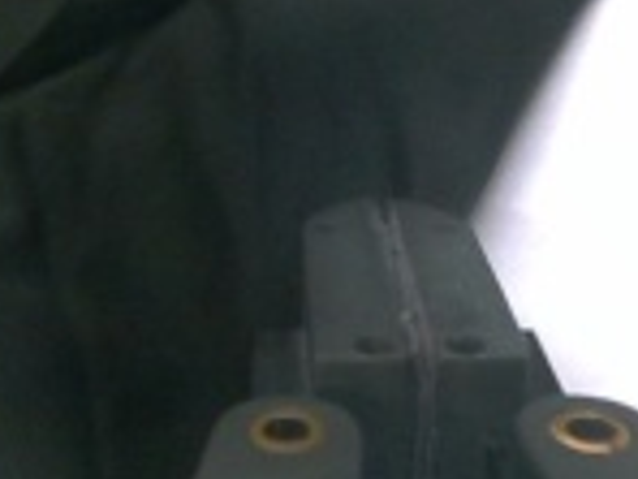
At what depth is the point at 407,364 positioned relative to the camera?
0.258ft

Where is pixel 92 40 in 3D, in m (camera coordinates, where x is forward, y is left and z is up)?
(0.149, 0.036, 0.032)

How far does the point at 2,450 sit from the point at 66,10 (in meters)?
0.077

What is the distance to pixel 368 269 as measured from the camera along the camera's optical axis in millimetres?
93

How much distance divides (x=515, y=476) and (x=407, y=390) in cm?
1.2

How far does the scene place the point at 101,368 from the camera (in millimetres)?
112

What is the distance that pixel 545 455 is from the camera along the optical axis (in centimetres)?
6.9

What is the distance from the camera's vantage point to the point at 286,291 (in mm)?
117

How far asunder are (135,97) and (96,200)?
20 millimetres

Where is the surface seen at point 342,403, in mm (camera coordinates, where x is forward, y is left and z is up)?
(80, -2, -14)

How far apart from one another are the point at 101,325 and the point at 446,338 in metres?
0.052

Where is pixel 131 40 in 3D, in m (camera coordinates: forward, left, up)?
(0.147, 0.030, 0.031)

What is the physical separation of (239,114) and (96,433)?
50mm

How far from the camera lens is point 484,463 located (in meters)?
0.080

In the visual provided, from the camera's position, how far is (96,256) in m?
0.122

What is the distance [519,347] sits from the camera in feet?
0.260

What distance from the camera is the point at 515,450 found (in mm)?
71
